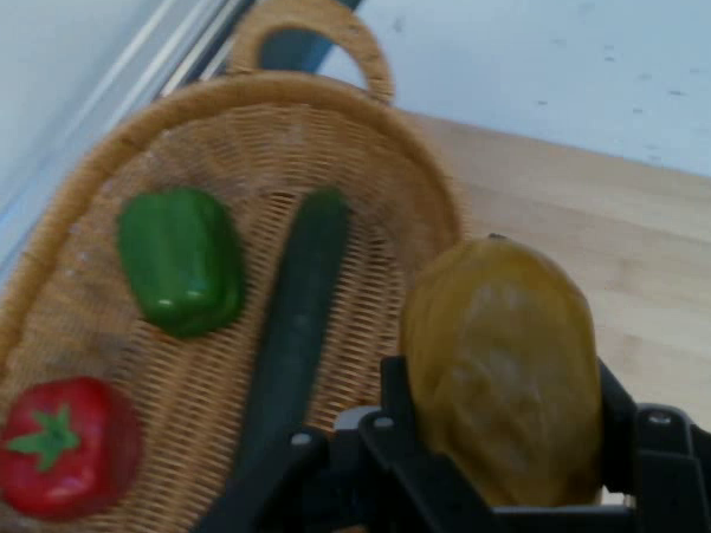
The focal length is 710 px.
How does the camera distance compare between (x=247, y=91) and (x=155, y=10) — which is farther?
(x=155, y=10)

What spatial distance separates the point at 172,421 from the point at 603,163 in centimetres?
32.9

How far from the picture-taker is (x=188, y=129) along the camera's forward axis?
1.539 ft

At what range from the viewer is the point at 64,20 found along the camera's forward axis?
1.733ft

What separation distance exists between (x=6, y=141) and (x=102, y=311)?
16.0 centimetres

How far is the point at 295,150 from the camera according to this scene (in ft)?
1.558

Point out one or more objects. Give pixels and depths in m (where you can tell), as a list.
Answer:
- green bell pepper [181,260]
- red tomato [58,448]
- long dark cucumber [293,330]
- yellow-brown rounded fruit [501,365]
- wicker basket [98,305]: 0.444 m

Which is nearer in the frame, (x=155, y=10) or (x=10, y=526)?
(x=10, y=526)

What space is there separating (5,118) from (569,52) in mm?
409

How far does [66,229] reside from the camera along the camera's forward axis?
44.5 centimetres

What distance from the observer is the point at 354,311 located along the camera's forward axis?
43.0cm

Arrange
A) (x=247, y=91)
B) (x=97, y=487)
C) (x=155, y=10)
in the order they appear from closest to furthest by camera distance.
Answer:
1. (x=97, y=487)
2. (x=247, y=91)
3. (x=155, y=10)

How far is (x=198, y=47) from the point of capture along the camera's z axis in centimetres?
58.1

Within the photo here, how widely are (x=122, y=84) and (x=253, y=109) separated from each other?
0.493ft

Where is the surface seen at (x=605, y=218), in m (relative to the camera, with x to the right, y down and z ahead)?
(0.165, -0.032, 0.476)

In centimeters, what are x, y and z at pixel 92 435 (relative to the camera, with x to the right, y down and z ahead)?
(-13.5, 8.7, 37.0)

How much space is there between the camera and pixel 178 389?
42.9 centimetres

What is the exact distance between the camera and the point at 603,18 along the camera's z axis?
21.57 inches
